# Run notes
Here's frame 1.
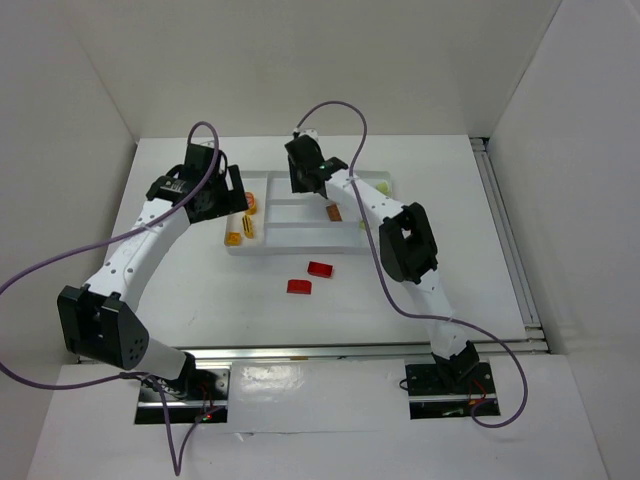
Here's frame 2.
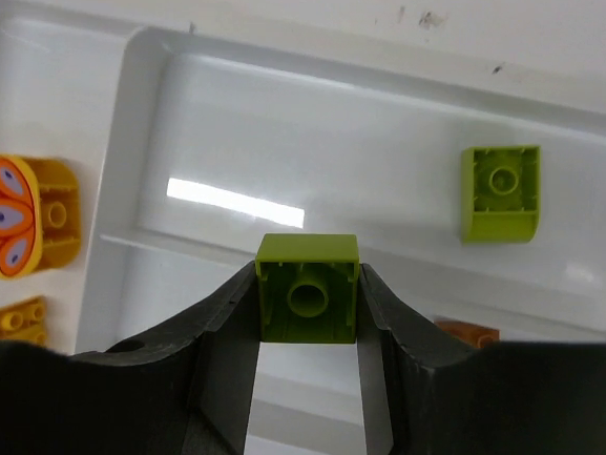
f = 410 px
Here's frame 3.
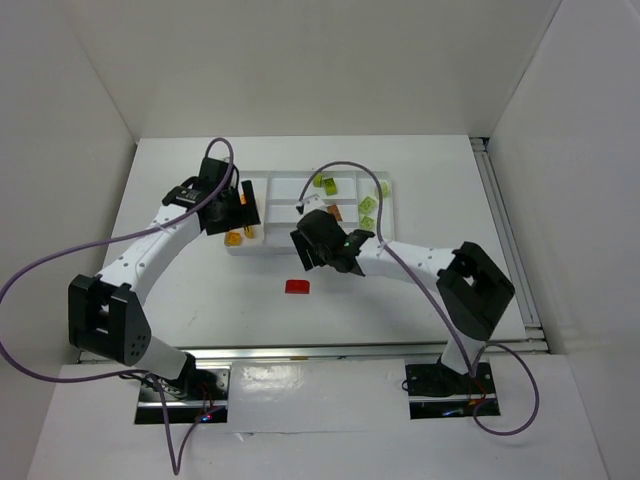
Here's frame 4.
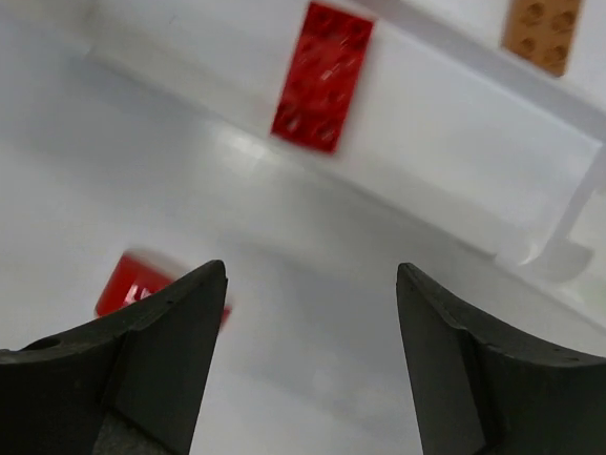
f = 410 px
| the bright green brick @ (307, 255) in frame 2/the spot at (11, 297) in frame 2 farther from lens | The spot at (11, 297) in frame 2 |
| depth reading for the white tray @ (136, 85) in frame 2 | 20.6 cm |
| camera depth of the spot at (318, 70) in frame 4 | 18.2 cm |
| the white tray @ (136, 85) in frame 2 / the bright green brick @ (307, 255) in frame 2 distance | 14.0 cm |
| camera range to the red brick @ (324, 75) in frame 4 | 18.2 cm |
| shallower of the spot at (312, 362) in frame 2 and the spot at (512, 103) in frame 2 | The spot at (512, 103) in frame 2 |
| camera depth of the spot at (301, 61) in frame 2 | 20.2 cm |
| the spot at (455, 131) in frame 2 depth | 20.8 cm |
